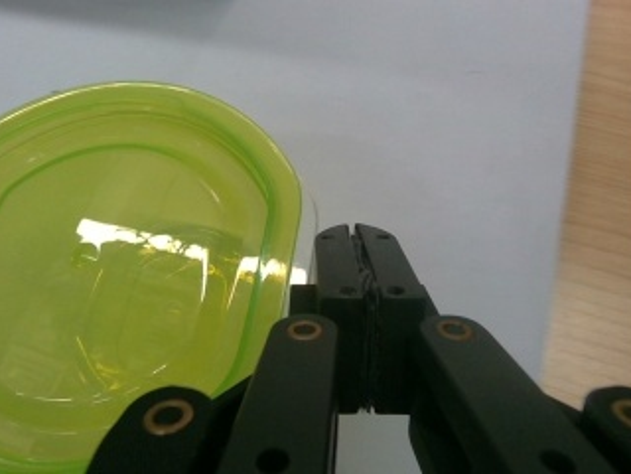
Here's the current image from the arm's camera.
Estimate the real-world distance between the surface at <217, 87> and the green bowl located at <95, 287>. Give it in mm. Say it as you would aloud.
one hundred four millimetres
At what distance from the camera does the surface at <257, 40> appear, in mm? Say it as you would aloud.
two hundred eight millimetres
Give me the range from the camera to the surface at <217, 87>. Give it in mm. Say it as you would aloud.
one hundred ninety-nine millimetres
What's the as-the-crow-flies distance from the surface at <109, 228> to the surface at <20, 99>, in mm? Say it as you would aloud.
one hundred millimetres
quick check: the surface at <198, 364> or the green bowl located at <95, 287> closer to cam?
the surface at <198, 364>
